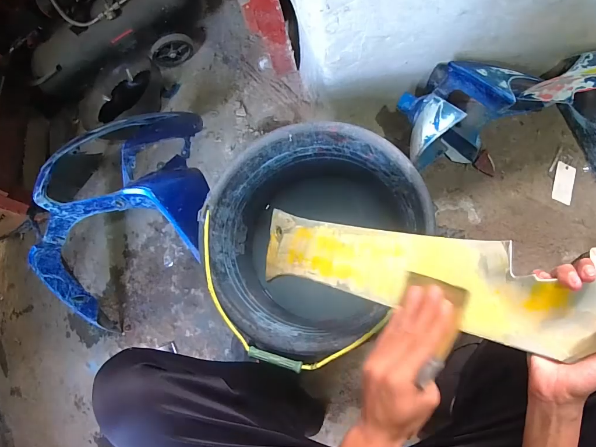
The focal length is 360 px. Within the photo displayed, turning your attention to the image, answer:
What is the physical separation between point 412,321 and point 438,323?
0.03 m

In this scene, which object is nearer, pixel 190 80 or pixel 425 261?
pixel 425 261

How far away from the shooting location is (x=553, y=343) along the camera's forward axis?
0.765 feet

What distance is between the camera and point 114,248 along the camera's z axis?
83.0 cm

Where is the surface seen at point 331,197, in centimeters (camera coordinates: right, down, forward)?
(5.8, -4.5, 61.9)

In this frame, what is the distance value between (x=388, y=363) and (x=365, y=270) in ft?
0.39

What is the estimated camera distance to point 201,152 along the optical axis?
32.63 inches

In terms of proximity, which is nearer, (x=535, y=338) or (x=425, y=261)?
(x=535, y=338)

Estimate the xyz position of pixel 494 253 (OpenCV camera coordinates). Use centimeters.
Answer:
(17.7, 2.3, 29.1)

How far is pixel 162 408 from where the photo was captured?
29.5cm

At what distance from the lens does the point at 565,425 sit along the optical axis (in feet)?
0.70

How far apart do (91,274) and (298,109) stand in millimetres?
659

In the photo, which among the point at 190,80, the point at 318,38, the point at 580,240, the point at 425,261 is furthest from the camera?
the point at 190,80

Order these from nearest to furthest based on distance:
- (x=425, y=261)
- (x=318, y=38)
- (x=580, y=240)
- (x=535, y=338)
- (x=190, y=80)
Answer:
(x=535, y=338) < (x=425, y=261) < (x=318, y=38) < (x=580, y=240) < (x=190, y=80)

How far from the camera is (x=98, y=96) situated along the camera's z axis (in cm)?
89.1

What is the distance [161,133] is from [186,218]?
180mm

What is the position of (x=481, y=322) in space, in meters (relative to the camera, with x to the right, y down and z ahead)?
(0.165, 0.086, 0.284)

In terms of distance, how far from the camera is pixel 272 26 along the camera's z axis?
0.61 m

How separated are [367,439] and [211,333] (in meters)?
0.51

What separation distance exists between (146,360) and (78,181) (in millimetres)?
713

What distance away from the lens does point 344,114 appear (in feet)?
2.38

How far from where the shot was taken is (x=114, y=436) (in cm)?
28.3
